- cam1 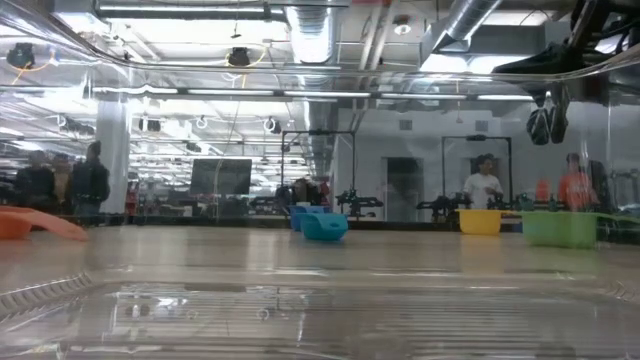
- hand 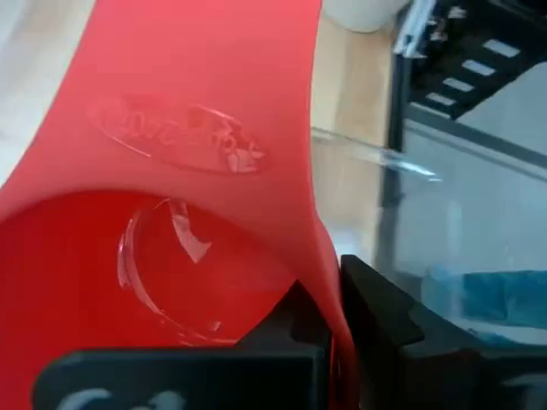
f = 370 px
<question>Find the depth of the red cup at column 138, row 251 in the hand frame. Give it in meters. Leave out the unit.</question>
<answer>0.135</answer>
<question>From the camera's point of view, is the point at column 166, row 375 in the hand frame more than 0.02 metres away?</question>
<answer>yes</answer>
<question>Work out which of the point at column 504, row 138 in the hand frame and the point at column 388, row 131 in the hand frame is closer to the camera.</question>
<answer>point at column 388, row 131 in the hand frame</answer>
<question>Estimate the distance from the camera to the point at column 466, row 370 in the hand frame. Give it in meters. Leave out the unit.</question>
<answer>0.037</answer>
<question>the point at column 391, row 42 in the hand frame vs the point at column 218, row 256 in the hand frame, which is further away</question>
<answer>point at column 391, row 42 in the hand frame</answer>
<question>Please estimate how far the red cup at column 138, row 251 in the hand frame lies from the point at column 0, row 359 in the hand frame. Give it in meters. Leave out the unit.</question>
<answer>0.048</answer>
